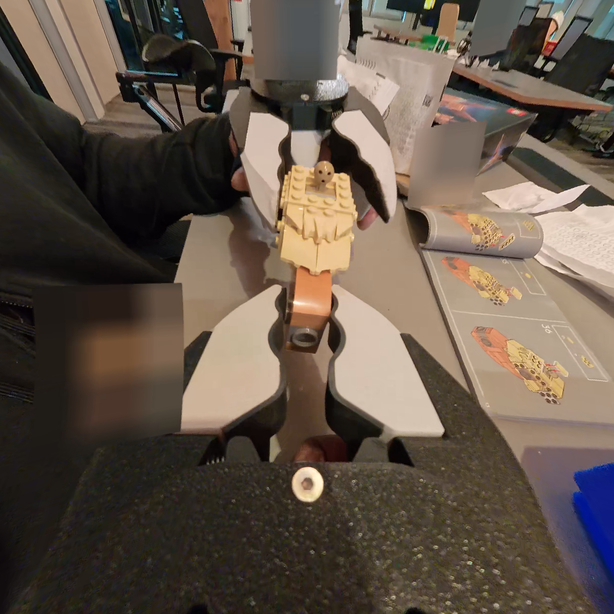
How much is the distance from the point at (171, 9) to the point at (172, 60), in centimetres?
447.3 cm
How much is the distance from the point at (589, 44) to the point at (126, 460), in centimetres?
389.7 cm
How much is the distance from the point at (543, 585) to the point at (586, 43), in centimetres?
388.2 cm
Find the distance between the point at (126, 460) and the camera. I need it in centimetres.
5.6 cm
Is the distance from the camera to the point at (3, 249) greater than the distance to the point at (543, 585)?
Yep
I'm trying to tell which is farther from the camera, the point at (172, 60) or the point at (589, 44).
The point at (589, 44)
